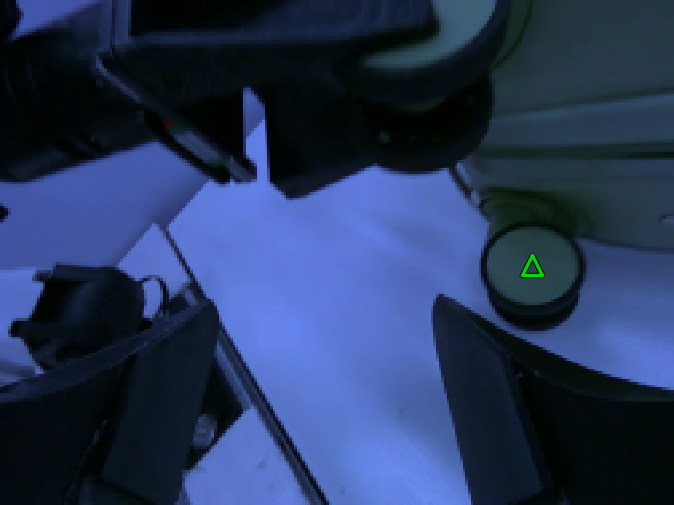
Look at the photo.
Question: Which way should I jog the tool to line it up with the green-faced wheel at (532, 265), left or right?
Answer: Right, no doubt.

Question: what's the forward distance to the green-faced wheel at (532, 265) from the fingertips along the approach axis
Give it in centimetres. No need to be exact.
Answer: About 6 centimetres along the axis.

